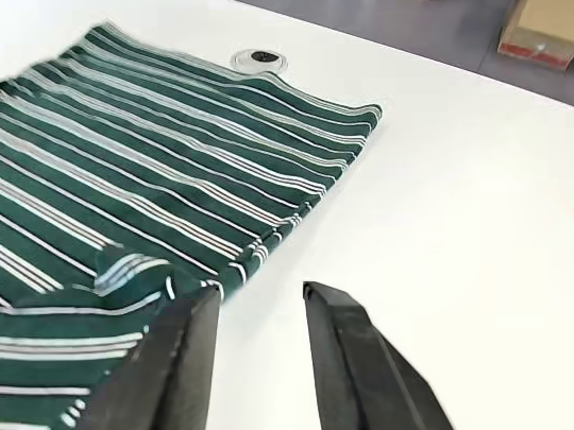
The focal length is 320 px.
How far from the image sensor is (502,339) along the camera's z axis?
0.626 feet

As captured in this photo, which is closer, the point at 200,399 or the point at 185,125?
the point at 200,399

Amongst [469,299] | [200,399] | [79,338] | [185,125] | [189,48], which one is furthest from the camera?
[189,48]

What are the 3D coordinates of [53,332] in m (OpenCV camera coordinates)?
(-0.121, 0.061, 0.157)

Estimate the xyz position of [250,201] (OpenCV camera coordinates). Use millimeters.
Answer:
(-27, -10, 237)

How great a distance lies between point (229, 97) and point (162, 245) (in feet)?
0.61

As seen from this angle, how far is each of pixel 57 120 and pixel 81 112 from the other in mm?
21

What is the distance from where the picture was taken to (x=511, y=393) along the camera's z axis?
168mm

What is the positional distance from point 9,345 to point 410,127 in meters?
0.35

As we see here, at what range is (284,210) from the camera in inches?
9.20

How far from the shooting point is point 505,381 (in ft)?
0.57

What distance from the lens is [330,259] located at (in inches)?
8.51

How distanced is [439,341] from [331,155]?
0.16m

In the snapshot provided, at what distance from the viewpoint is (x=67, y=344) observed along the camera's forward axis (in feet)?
0.51

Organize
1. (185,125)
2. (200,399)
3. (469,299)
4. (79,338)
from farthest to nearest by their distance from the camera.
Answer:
(185,125)
(469,299)
(79,338)
(200,399)

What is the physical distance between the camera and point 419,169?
291 millimetres

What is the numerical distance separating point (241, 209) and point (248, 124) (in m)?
0.10

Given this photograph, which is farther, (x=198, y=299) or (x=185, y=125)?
(x=185, y=125)

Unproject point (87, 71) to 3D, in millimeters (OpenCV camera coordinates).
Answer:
(-204, -146, 341)

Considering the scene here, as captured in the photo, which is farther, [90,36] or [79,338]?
[90,36]

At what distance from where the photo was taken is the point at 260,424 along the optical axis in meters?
0.14

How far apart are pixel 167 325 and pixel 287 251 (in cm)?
15.0

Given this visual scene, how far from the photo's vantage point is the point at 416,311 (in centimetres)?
19.9
